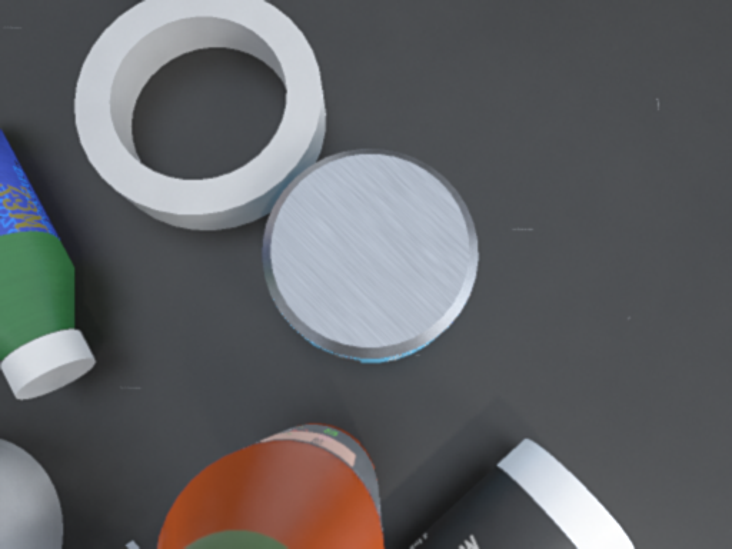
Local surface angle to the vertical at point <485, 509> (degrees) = 33
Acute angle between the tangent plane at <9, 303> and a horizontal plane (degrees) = 27
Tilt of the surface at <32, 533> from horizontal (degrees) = 84
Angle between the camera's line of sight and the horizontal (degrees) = 79
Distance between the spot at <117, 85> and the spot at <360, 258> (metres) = 0.135
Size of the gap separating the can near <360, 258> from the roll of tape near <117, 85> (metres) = 0.006
